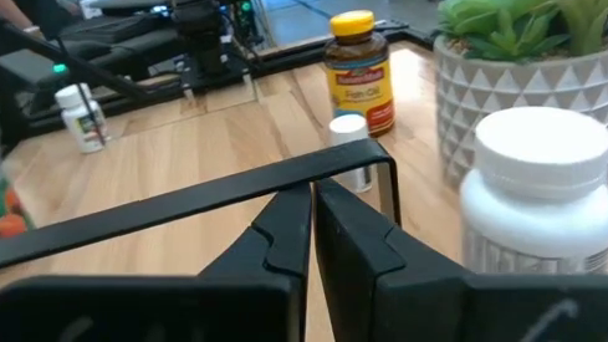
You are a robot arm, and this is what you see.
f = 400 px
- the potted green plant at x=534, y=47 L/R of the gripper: right
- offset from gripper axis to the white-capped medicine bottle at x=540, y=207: 10.0 cm to the right; 3.6 cm down
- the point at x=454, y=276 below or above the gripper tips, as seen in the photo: below
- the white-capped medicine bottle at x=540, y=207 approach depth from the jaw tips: 4.8 cm
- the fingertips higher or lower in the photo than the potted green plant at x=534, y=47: lower
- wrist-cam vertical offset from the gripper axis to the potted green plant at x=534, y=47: 0.8 cm up
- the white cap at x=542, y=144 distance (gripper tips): 12.3 cm
